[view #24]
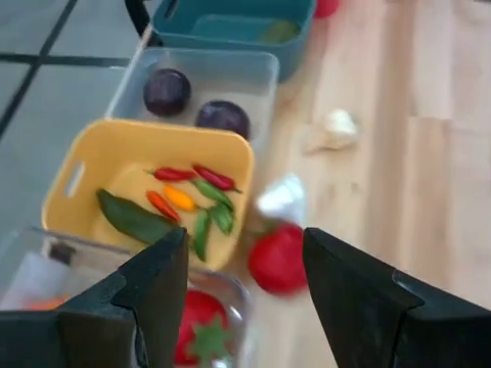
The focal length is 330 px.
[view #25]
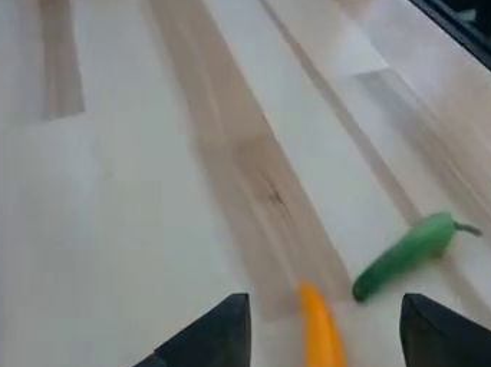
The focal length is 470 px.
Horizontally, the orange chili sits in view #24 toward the left.
